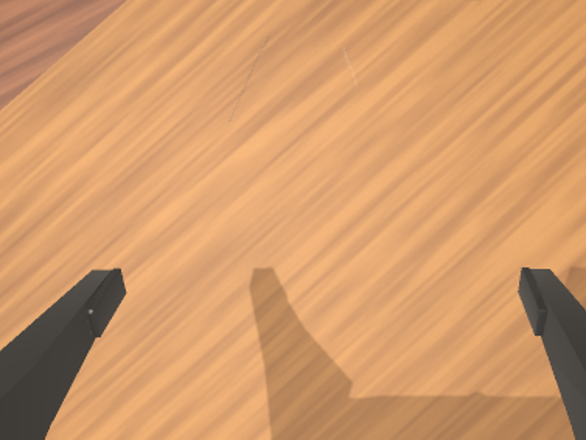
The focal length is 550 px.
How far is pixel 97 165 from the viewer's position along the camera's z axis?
0.685 ft

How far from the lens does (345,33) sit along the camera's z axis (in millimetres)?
192

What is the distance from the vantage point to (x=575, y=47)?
0.178 metres

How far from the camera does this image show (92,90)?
20.9 cm

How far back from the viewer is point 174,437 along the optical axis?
8.09 inches

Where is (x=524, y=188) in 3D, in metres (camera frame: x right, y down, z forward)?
(0.080, -0.011, 0.182)

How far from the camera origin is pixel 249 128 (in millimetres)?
199

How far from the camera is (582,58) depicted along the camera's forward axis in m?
0.178

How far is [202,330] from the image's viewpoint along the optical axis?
20.3 centimetres

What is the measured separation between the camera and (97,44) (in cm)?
20.8

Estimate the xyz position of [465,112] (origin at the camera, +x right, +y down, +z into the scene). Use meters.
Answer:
(0.060, -0.038, 0.185)
